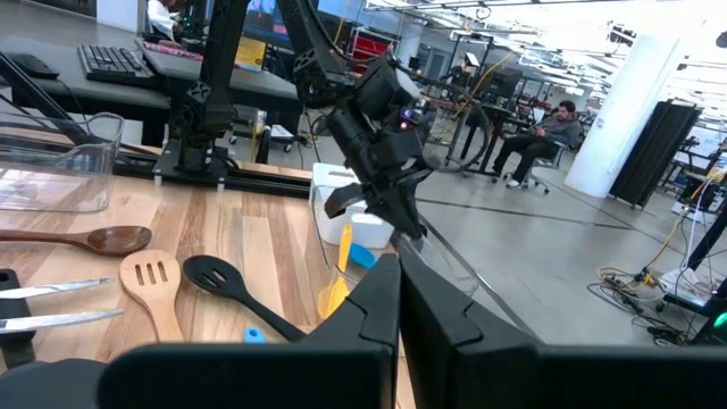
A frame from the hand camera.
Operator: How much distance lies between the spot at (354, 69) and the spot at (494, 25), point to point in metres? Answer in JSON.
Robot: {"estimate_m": 5.94}
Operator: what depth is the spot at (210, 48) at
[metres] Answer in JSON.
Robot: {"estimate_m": 0.61}
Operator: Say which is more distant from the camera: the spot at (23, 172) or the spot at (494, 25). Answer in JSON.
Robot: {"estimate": "spot at (494, 25)"}
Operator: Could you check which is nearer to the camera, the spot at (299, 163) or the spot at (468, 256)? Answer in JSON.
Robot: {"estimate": "spot at (468, 256)"}
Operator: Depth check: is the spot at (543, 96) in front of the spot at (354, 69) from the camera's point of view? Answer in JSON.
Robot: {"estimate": false}
